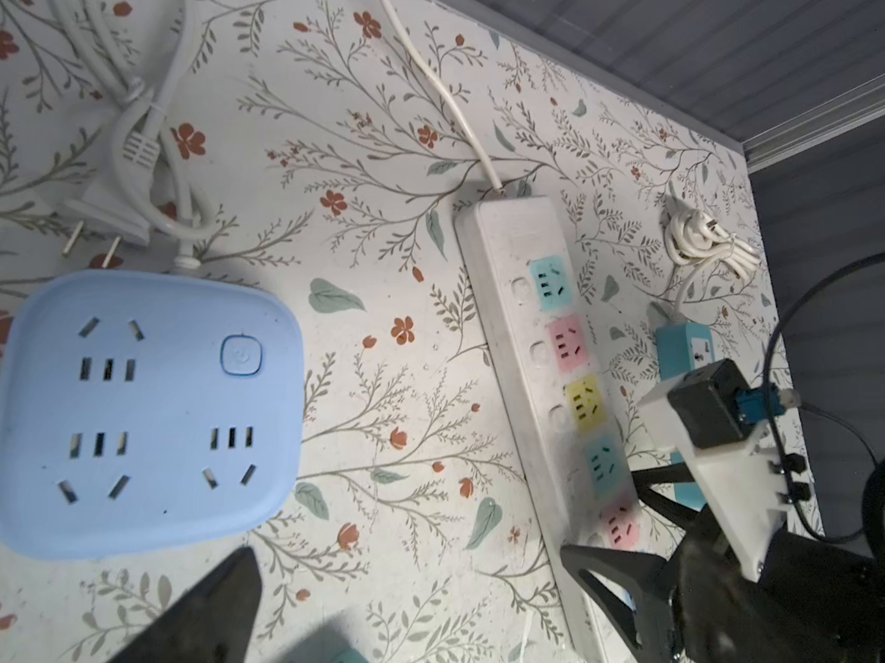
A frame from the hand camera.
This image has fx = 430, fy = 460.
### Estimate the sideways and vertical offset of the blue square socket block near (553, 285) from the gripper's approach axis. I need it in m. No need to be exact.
Right by 0.06 meters, then down by 0.03 meters.

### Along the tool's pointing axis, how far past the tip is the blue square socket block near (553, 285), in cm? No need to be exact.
23 centimeters.

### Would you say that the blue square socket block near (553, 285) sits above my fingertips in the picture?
Yes.

